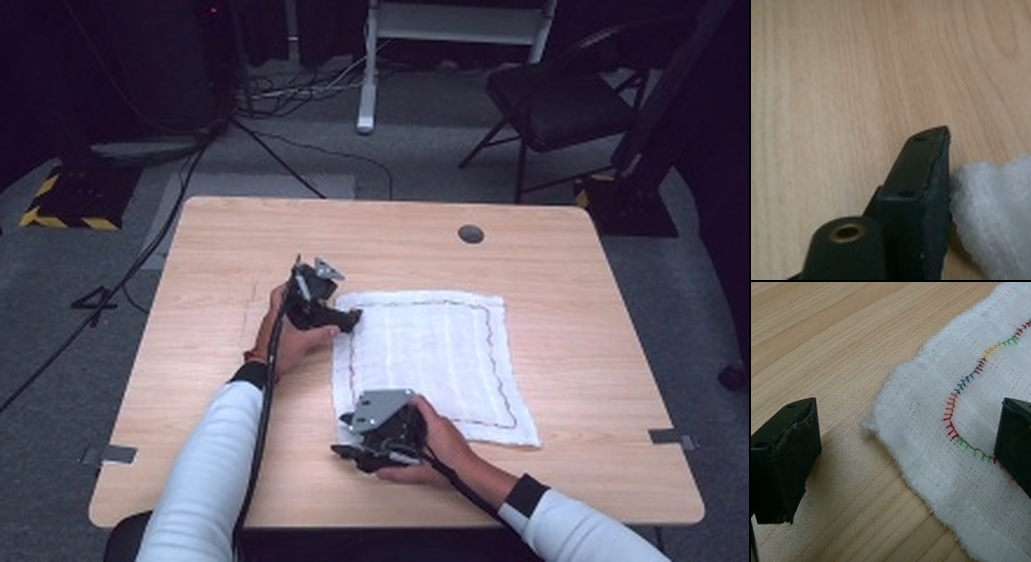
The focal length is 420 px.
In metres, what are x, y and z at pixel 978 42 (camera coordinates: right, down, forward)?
(0.028, -0.032, 0.132)

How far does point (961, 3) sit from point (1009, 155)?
0.060m

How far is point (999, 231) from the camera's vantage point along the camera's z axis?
0.104 metres

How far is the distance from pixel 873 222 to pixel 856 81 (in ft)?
0.226

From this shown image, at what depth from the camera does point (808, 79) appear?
0.132 meters

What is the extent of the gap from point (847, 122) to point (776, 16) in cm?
4.8

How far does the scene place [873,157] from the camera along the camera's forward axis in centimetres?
11.8

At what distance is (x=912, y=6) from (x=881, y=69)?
0.028 m

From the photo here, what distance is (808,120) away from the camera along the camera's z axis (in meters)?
0.126

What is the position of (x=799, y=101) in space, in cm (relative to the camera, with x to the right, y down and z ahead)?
(-2.5, -1.1, 12.9)

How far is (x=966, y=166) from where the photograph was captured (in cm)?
11.3

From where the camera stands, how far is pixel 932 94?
0.411 feet

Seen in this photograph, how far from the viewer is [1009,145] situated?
0.115 metres

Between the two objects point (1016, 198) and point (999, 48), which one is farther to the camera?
point (999, 48)

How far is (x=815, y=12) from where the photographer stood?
0.144 metres

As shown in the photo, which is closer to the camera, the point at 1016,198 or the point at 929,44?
the point at 1016,198

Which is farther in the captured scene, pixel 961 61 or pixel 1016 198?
pixel 961 61

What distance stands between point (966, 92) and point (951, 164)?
2.4 centimetres

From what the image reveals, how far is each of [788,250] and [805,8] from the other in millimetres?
79

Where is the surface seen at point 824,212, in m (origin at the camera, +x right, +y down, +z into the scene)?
(-0.016, 0.018, 0.113)

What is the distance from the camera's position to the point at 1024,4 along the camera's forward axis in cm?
13.8
